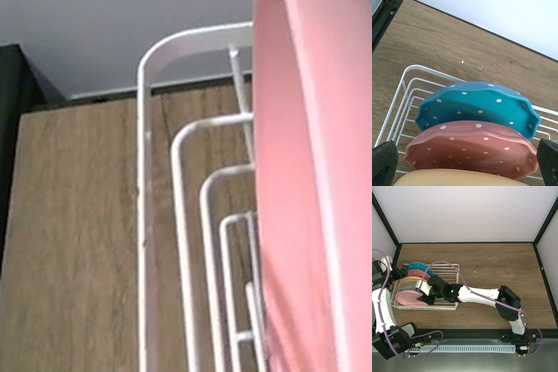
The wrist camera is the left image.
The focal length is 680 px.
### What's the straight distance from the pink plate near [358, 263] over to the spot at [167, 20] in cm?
37.9

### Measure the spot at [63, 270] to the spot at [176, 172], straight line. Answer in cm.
7.5

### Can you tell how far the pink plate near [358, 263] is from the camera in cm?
9.1

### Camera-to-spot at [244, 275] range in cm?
32.2

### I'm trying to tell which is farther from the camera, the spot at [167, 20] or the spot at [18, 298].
spot at [167, 20]

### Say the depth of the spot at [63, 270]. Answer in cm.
34.5

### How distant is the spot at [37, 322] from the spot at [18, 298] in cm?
1.8

